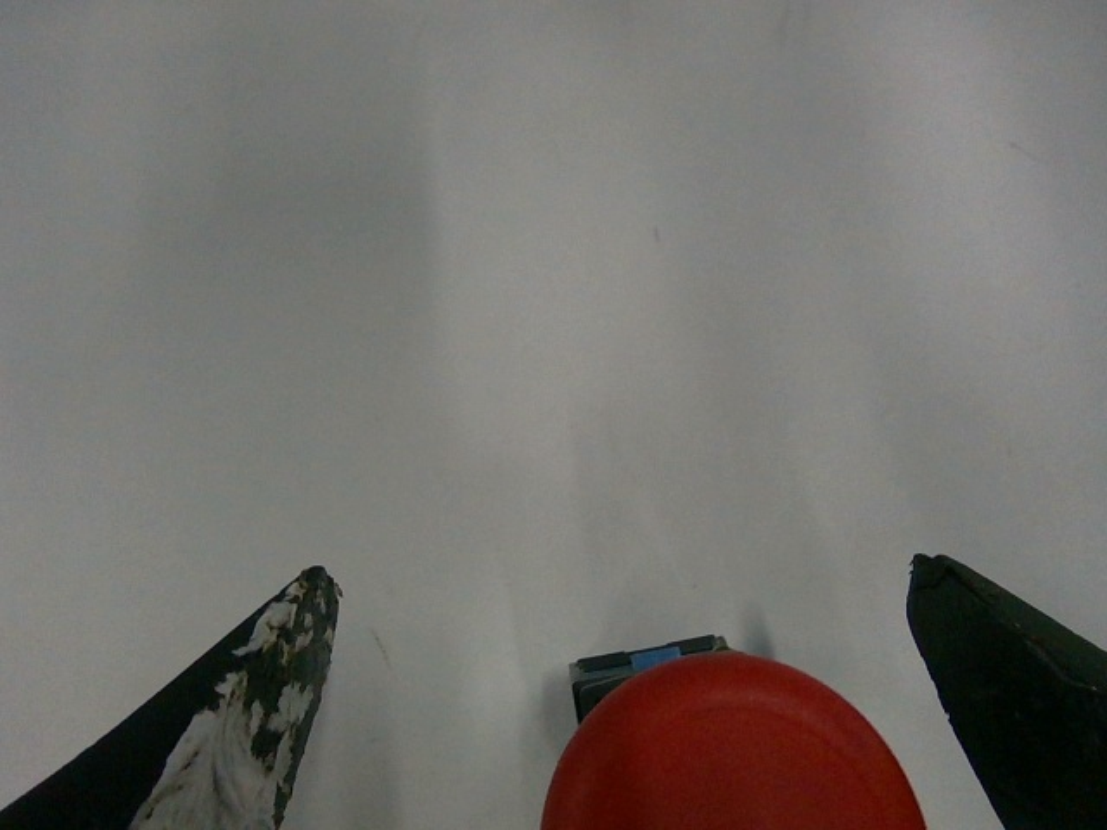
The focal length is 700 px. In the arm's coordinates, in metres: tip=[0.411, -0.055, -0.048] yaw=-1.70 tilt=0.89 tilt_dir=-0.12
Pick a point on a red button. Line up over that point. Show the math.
Red button: pixel (710, 742)
Going straight down, the gripper lands at: (620, 613)
Gap right in the image ≈ 0.005 m
Gap up in the image ≈ -0.018 m
Image right, in the arm's axes = (cos(yaw), sin(yaw)) = (cos(-1.70), sin(-1.70)) = (-0.129, -0.992)
Image up, in the arm's axes = (-sin(yaw), cos(yaw)) = (0.992, -0.129)
Move = gap right × image right + gap up × image up = 0.005 × (-0.129, -0.992) + (-0.018) × (0.992, -0.129) = (-0.019, -0.003) m
Target = tip + move = (0.411, -0.055) + (-0.019, -0.003) = (0.392, -0.058) m
Length of the move = √((-0.019)² + (-0.003)²) = 0.019 m
Lined up before the move (within 0.02 m)? 0.019 < 0.02, so yes
